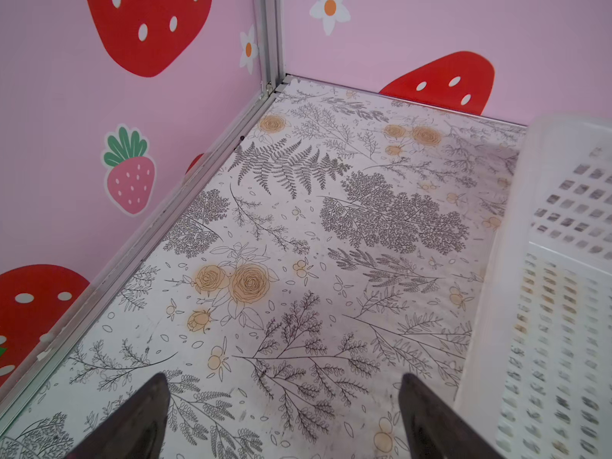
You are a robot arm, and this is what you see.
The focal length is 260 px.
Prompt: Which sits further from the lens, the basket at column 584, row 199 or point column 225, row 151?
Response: point column 225, row 151

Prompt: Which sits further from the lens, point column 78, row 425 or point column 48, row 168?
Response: point column 48, row 168

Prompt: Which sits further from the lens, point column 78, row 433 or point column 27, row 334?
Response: point column 27, row 334

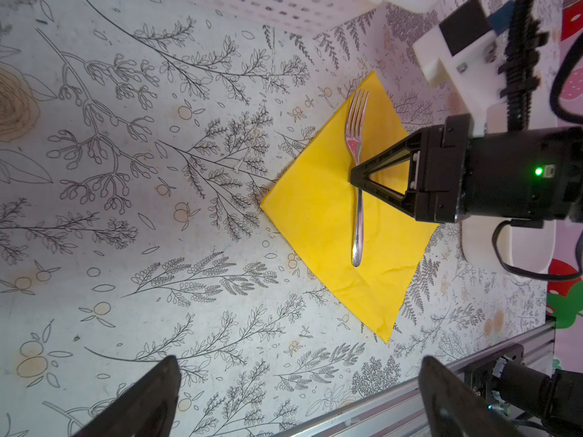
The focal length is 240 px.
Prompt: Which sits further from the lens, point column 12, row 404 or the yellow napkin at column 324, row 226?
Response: yellow napkin at column 324, row 226

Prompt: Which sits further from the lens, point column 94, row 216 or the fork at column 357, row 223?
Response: fork at column 357, row 223

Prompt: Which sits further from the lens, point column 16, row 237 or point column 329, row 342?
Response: point column 329, row 342

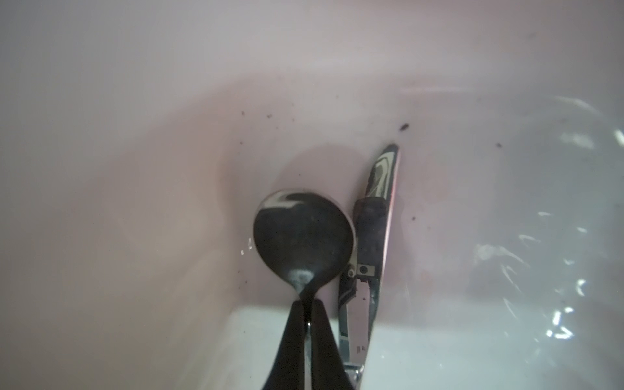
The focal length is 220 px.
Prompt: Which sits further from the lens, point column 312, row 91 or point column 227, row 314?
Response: point column 227, row 314

